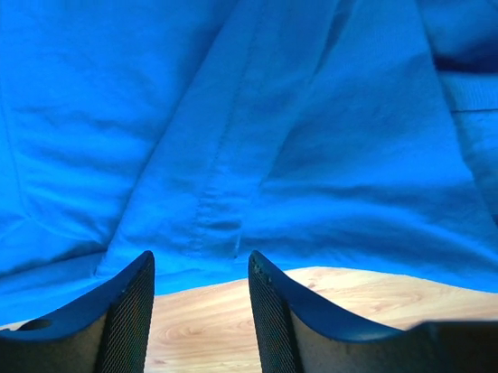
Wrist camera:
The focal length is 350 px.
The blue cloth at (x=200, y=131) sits 5.4 centimetres from the gripper's fingertips.
